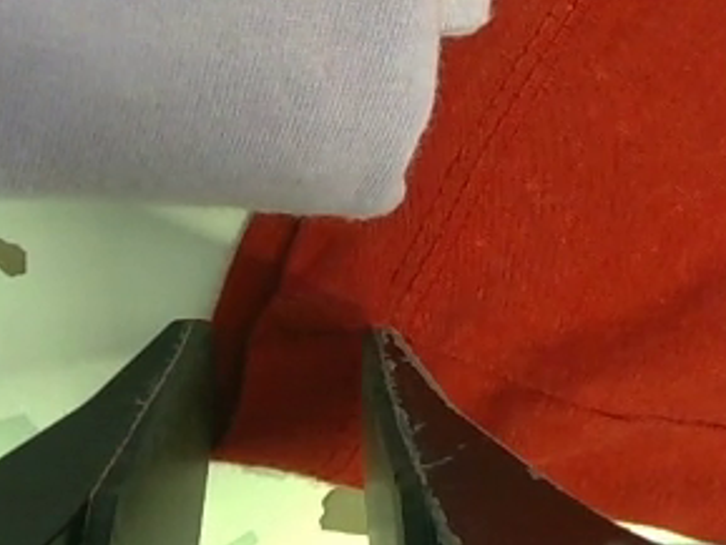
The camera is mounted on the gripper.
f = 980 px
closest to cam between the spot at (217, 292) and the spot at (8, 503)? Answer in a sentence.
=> Between the spot at (217, 292) and the spot at (8, 503), the one that comes first in depth is the spot at (8, 503).
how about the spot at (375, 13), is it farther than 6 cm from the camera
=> yep
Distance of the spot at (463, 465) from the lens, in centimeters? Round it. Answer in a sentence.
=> The depth at the spot at (463, 465) is 9 cm.
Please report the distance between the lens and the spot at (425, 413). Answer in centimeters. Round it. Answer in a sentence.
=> The spot at (425, 413) sits 11 cm from the camera.
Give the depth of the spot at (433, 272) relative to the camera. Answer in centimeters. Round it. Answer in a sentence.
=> The camera is separated from the spot at (433, 272) by 16 cm.
